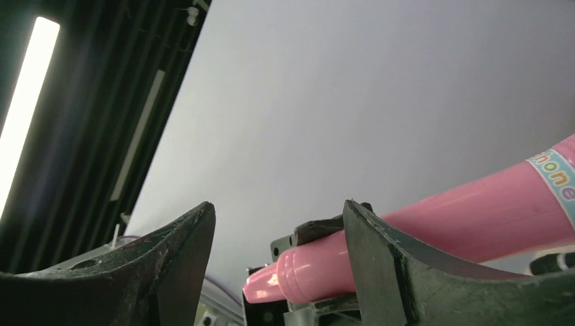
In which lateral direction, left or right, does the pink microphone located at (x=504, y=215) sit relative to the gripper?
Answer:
Right.
